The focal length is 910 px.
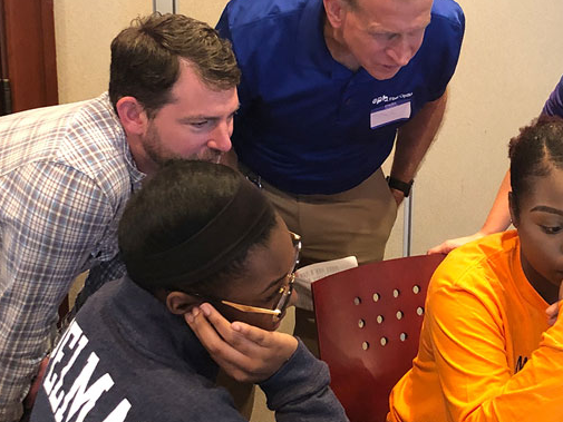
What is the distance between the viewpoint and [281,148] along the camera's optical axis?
2.32 m

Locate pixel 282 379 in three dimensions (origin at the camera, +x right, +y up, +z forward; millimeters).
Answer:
(2, -230, 1248)

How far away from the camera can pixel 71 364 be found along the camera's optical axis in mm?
1169

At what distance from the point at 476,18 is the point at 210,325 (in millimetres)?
2354

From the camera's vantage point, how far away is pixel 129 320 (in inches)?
44.7

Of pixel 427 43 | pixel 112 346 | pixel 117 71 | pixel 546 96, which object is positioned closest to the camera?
pixel 112 346

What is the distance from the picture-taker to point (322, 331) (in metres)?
1.85

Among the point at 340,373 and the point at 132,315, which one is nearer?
the point at 132,315

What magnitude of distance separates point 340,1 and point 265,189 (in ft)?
1.97

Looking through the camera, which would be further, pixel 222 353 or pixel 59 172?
pixel 59 172

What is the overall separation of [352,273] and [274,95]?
53cm

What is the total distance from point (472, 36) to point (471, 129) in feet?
1.12

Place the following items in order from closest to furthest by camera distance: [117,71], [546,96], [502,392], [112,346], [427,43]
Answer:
[112,346] → [502,392] → [117,71] → [427,43] → [546,96]

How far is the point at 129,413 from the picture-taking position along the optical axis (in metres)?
1.07

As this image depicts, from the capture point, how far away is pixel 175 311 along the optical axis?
1.14 metres

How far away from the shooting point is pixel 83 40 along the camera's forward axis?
8.73 feet

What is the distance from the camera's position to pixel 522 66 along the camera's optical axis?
11.0 ft

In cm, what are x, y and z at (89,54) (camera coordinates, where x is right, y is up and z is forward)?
(-55, 45, 268)

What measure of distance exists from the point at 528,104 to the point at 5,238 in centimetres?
230

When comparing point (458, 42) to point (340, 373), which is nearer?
point (340, 373)

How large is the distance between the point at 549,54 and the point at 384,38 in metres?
1.61

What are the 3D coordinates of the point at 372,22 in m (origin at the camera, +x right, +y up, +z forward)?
(0.20, 0.40, 1.96)

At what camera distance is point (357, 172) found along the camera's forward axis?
244 centimetres
